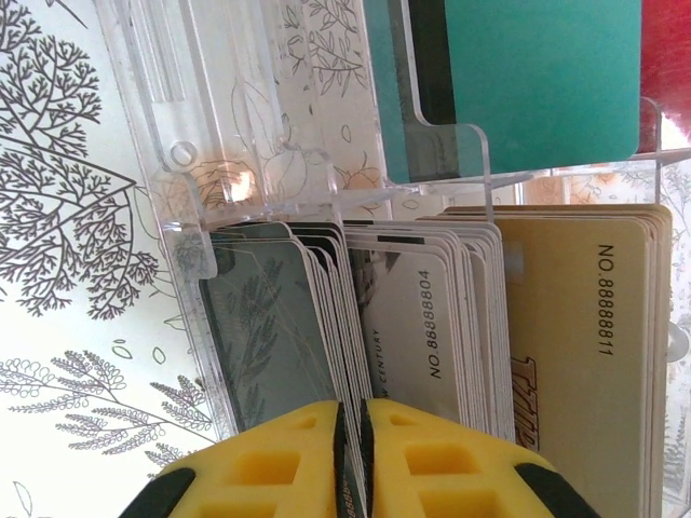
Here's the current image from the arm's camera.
the spot at pixel column 1, row 244 distance to camera	105 mm
camera depth of the spot at pixel column 177, row 228	127 mm
the spot at pixel column 167, row 346 camera range	130 mm
